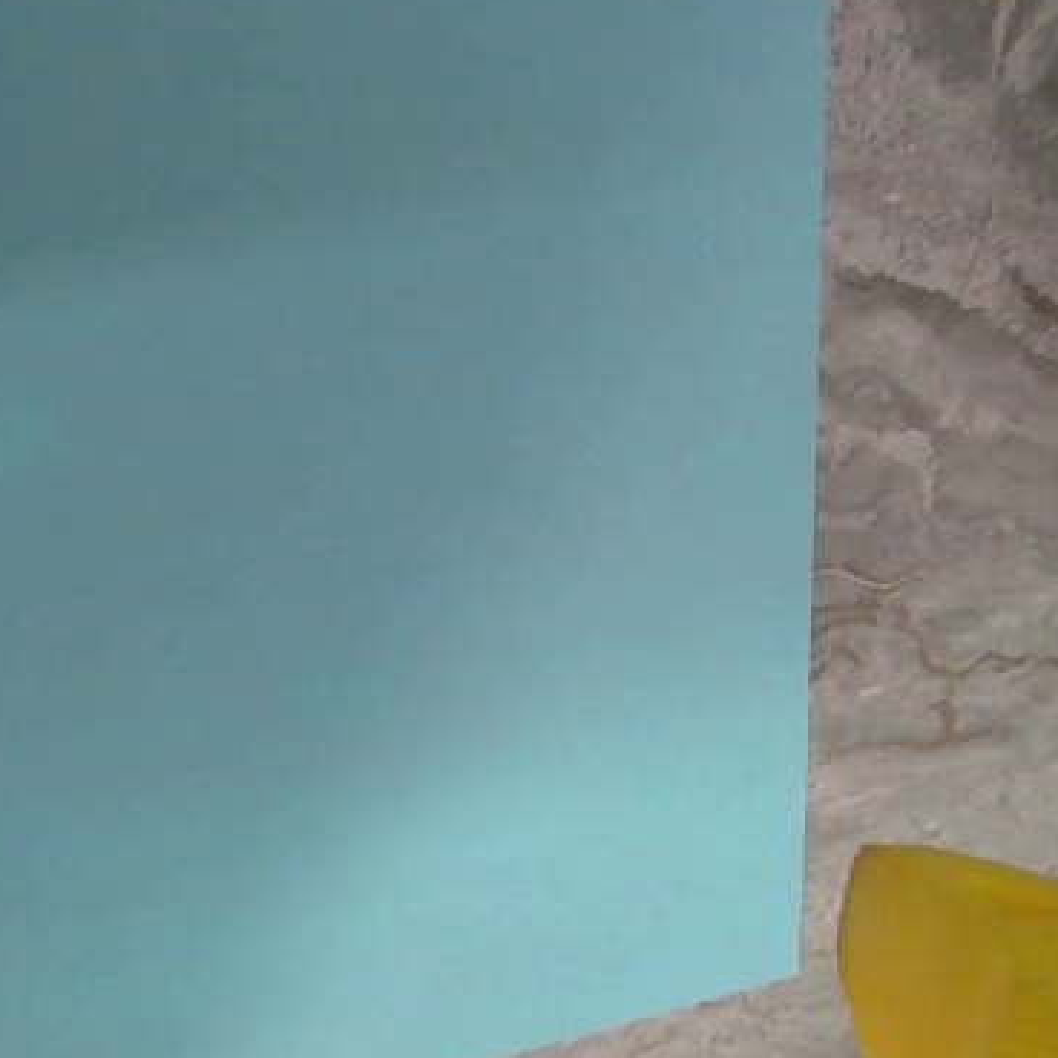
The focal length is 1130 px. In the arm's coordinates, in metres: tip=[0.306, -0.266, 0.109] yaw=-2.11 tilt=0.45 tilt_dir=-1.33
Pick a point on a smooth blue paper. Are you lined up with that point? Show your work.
Smooth blue paper: at (191, 389)
Where the gripper would land: (192, 639)
Error right in the image ≈ 0.001 m
Error up in the image ≈ 0.039 m
Image right, in the arm's axes = (cos(yaw), sin(yaw)) = (cos(-2.11), sin(-2.11)) = (-0.513, -0.858)
Image up, in the arm's axes = (-sin(yaw), cos(yaw)) = (0.858, -0.513)
Move = error right · image right + error up · image up = 0.001 · (-0.513, -0.858) + 0.039 · (0.858, -0.513) = (0.033, -0.021) m
New position = tip + move = (0.306, -0.266) + (0.033, -0.021) = (0.339, -0.287) m
Length of the move = √(0.033² + (-0.021)²) = 0.039 m
Lined up (within 0.02 m)? 0.039 ≥ 0.02, so no
